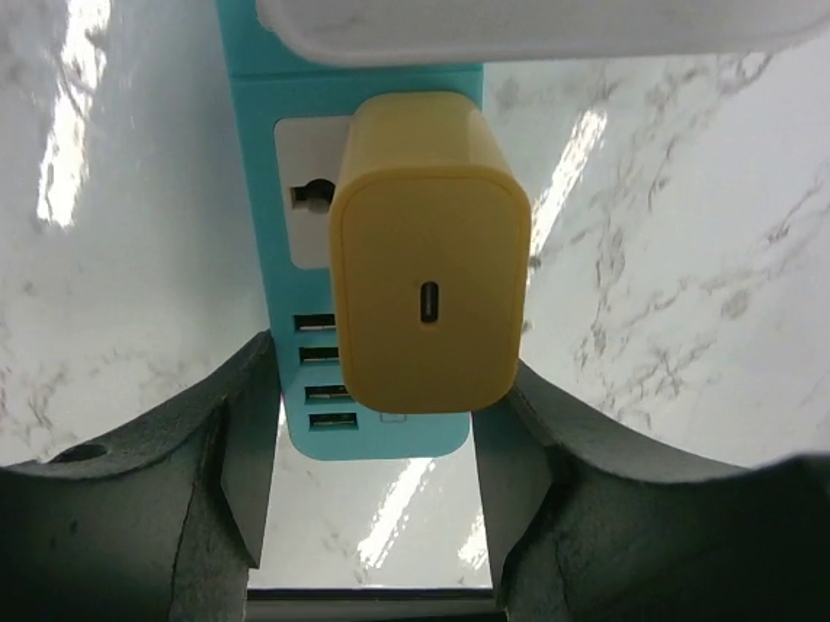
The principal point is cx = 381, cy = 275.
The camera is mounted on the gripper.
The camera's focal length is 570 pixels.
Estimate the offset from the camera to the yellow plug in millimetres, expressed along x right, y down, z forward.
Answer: (7, -8, 81)
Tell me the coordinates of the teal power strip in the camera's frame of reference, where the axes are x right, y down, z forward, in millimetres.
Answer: (-19, -36, 106)
